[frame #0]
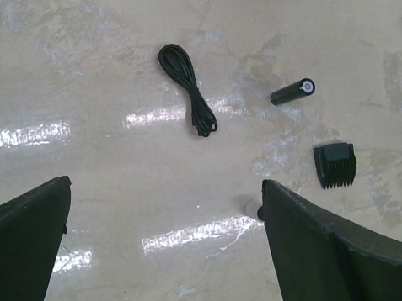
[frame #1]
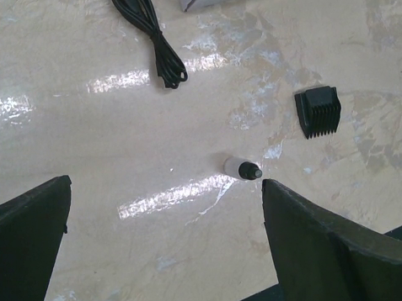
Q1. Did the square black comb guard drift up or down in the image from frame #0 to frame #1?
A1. up

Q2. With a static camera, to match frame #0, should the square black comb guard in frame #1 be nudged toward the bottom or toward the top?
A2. toward the bottom

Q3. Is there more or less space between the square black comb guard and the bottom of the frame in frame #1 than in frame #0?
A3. more

